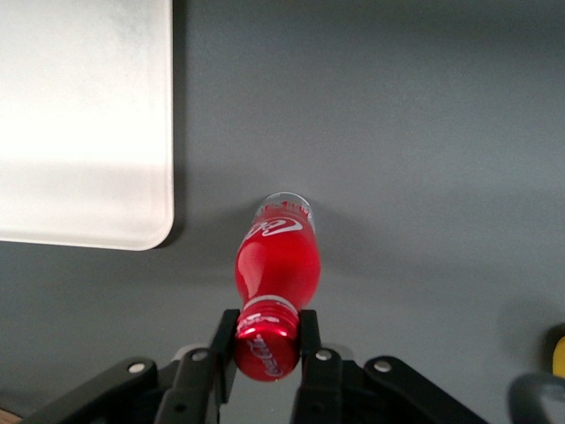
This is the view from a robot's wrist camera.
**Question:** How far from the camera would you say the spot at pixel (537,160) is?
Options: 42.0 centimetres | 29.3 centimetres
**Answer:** 29.3 centimetres

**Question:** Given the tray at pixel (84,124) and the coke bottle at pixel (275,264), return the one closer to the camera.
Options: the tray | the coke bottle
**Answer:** the coke bottle

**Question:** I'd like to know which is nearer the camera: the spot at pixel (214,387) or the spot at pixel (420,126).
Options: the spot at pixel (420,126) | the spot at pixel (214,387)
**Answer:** the spot at pixel (214,387)

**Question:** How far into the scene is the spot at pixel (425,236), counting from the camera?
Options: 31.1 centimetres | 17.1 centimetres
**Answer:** 31.1 centimetres

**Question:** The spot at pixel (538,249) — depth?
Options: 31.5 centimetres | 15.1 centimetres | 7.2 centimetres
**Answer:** 31.5 centimetres

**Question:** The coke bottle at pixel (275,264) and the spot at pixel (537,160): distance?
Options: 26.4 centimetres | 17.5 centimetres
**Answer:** 26.4 centimetres

